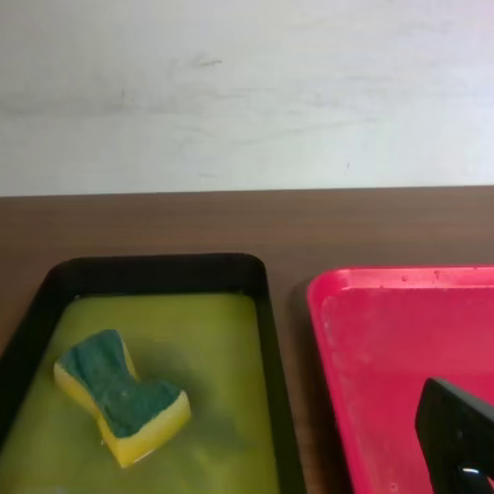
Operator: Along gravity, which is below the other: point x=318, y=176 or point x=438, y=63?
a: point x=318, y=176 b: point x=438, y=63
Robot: a: point x=318, y=176
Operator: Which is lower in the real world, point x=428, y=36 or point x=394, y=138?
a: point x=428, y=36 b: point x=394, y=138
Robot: b: point x=394, y=138
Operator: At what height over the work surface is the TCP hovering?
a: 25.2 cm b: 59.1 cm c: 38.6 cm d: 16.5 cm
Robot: d: 16.5 cm
